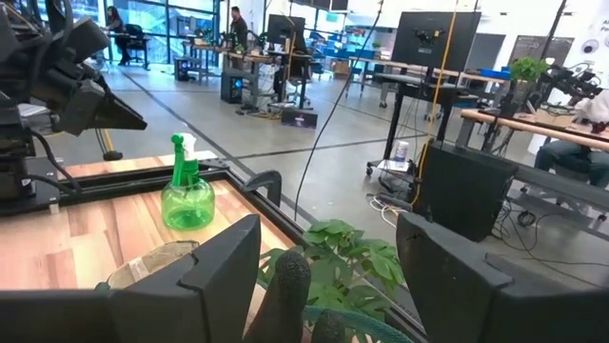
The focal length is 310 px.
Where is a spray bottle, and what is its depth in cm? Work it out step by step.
Pixel: (186, 191)
Opposite edges: (187, 133), (187, 229)
Size in pixels = 229 - 133 = 96 px
Actual size ≈ 15.9 cm
Distance from the camera = focal length · actual size / size in pixels = 310 · 15.9 / 96 = 51.3 cm
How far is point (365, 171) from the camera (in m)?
3.092
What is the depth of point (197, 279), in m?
0.061
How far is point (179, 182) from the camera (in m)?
0.484
